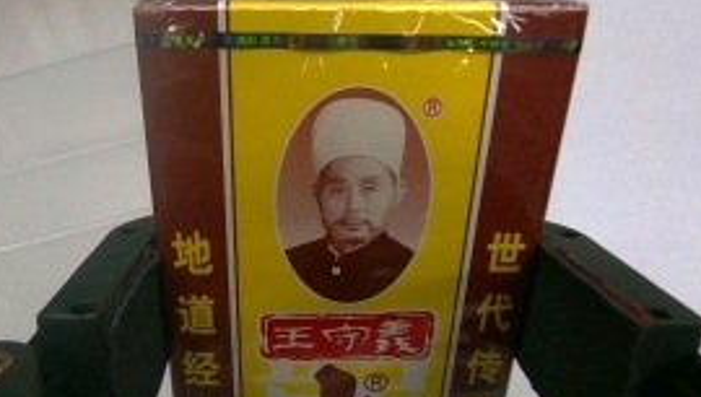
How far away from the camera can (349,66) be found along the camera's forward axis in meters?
0.073

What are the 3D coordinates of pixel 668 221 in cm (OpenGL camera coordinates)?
(12.2, -0.9, -23.3)

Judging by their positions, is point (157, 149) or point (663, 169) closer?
point (157, 149)

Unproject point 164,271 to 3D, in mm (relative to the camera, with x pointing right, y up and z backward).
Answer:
(-27, -11, -80)

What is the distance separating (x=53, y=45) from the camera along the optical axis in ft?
0.703

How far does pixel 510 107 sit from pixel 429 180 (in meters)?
0.014

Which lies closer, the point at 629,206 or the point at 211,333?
the point at 211,333

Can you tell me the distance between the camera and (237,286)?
3.22 inches

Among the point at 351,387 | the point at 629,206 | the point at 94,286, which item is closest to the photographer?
the point at 94,286

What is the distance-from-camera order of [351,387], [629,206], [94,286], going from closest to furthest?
[94,286] → [351,387] → [629,206]

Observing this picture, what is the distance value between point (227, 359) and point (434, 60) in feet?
0.174

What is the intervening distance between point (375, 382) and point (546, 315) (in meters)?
0.028

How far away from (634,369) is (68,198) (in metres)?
0.169

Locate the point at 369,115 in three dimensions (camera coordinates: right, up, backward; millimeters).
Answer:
(2, 11, -76)

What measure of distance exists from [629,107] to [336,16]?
23.7 centimetres

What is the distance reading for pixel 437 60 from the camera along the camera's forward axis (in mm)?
74

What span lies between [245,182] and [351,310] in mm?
25

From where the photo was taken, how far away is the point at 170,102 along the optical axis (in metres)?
0.072

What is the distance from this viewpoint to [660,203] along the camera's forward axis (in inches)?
9.36

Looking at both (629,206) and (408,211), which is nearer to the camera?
(408,211)

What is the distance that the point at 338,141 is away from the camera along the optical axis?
0.077 m

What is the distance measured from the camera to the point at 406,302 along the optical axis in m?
0.086

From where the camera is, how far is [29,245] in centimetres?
17.3
